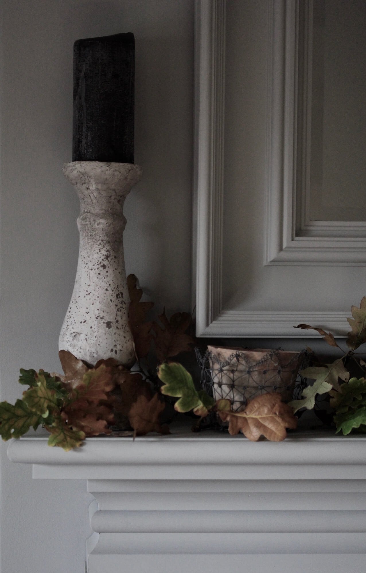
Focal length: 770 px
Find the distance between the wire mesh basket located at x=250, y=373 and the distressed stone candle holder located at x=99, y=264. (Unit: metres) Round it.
Approximately 0.23 m.
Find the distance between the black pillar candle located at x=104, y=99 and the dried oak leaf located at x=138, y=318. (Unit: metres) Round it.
Approximately 0.27 m.
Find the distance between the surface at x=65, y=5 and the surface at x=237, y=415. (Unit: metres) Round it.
Approximately 0.58 m.
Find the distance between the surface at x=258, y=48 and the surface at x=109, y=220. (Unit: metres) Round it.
Approximately 0.29 m.
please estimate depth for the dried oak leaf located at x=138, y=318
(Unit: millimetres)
Somewhere near 949 mm.
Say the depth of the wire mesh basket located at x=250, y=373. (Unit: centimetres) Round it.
The wire mesh basket located at x=250, y=373 sits about 88 cm away.
